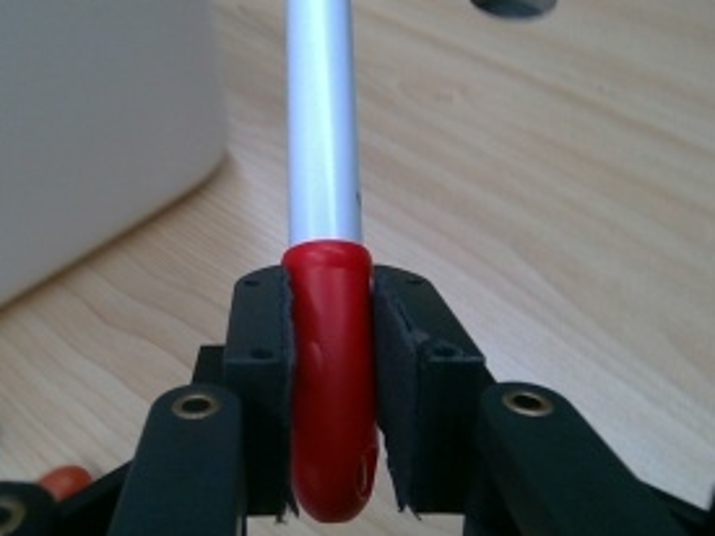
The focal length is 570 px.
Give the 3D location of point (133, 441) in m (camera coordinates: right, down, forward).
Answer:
(-0.079, 0.061, 0.190)

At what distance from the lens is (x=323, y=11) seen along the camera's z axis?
11.7cm

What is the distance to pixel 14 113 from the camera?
6.16 inches

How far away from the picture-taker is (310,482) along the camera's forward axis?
0.304 ft

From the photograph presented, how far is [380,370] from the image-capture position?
0.095m

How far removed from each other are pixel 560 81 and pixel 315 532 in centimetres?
24.3

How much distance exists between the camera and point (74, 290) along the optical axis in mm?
221

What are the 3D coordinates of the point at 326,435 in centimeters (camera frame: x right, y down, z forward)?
(-0.5, 2.8, 9.3)

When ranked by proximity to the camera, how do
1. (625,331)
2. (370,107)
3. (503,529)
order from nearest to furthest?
(503,529) < (625,331) < (370,107)

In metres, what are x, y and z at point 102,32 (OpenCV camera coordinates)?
(-0.076, -0.070, 0.160)

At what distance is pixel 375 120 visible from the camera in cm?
28.0

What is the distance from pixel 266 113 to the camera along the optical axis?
0.918ft

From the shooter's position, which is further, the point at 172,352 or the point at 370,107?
the point at 370,107

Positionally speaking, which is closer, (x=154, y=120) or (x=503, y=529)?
(x=503, y=529)

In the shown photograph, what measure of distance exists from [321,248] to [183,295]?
0.439 ft

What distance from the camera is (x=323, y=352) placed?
95mm

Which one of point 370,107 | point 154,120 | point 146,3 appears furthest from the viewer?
point 370,107

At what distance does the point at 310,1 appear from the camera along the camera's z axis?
0.118 m

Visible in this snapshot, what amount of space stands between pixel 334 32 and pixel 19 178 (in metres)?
0.121

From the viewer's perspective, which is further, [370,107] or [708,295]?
[370,107]

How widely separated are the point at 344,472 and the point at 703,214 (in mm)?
225

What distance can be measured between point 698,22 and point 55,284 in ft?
1.157

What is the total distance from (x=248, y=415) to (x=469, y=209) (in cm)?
19.4
